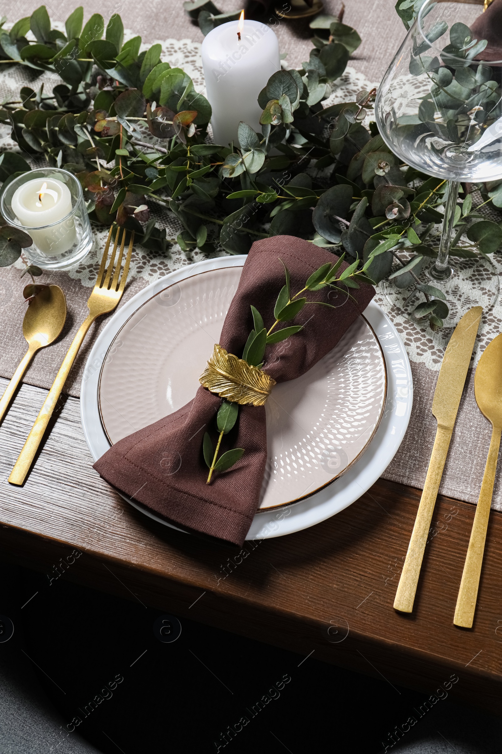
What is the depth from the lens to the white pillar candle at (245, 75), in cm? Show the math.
Edge pixels: (220, 24), (237, 141)
Actual size across the line of sight ≈ 13.4 cm
Apparent size = sqrt((237 - 220)^2 + (141 - 24)^2) = 118 px
Focal length ≈ 570 px
Depth = focal length * actual size / apparent size = 570 * 13.4 / 118 = 64.7 cm
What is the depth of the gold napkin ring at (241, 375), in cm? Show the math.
Edge pixels: (207, 363), (267, 399)
Actual size across the line of sight ≈ 6.0 cm
Apparent size = sqrt((267 - 207)^2 + (399 - 363)^2) = 70 px
Depth = focal length * actual size / apparent size = 570 * 6.0 / 70 = 48.9 cm
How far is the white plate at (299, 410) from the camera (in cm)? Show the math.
Edge pixels: (80, 396), (412, 396)
Actual size across the line of sight ≈ 29.7 cm
Apparent size = 412 - 80 = 332 px
Depth = focal length * actual size / apparent size = 570 * 29.7 / 332 = 51.0 cm
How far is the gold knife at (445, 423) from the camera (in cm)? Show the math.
Edge pixels: (471, 309), (399, 611)
Actual size across the line of sight ≈ 29.1 cm
Apparent size = sqrt((471 - 399)^2 + (611 - 309)^2) = 310 px
Depth = focal length * actual size / apparent size = 570 * 29.1 / 310 = 53.5 cm
